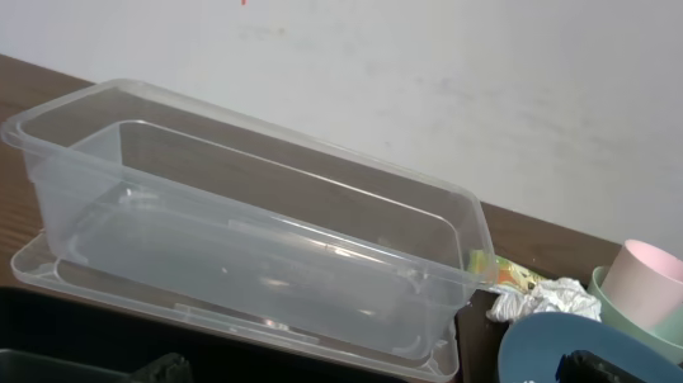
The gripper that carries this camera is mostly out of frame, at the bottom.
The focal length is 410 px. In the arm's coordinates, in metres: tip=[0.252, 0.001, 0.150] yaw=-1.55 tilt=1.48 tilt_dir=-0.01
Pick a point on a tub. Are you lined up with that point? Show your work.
Tub: at (245, 241)
Where the gripper would land if it went straight down: below the image
Error right in the image ≈ -0.056 m
Error up in the image ≈ 0.158 m
Image right, in the arm's axes = (cos(yaw), sin(yaw)) = (cos(-1.55), sin(-1.55)) = (0.021, -1.000)
Image up, in the arm's axes = (-sin(yaw), cos(yaw)) = (1.000, 0.021)
Move = error right · image right + error up · image up = -0.056 · (0.021, -1.000) + 0.158 · (1.000, 0.021) = (0.157, 0.059) m
New position = tip + move = (0.252, 0.001) + (0.157, 0.059) = (0.409, 0.060) m
Length of the move = √(0.157² + 0.059²) = 0.168 m
Lined up (within 0.02 m)? 0.168 ≥ 0.02, so no
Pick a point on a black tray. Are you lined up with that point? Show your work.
Black tray: at (282, 379)
Where the gripper would land if it went straight down: below the image
Error right in the image ≈ -0.010 m
Error up in the image ≈ 0.101 m
Image right, in the arm's axes = (cos(yaw), sin(yaw)) = (cos(-1.55), sin(-1.55)) = (0.021, -1.000)
Image up, in the arm's axes = (-sin(yaw), cos(yaw)) = (1.000, 0.021)
Move = error right · image right + error up · image up = -0.010 · (0.021, -1.000) + 0.101 · (1.000, 0.021) = (0.101, 0.012) m
New position = tip + move = (0.252, 0.001) + (0.101, 0.012) = (0.353, 0.013) m
Length of the move = √(0.101² + 0.012²) = 0.102 m
Lined up (within 0.02 m)? 0.102 ≥ 0.02, so no
